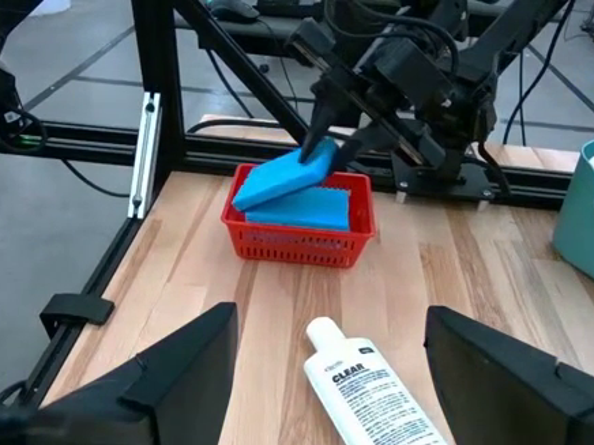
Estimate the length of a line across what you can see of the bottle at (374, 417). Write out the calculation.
True size ≈ 6.1 cm
Opposite edges: (344, 440), (408, 392)
Size in pixels = √((408 - 344)² + (440 - 392)²) = 80 px
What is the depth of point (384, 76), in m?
0.369
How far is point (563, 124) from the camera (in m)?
2.912
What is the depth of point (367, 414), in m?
0.316
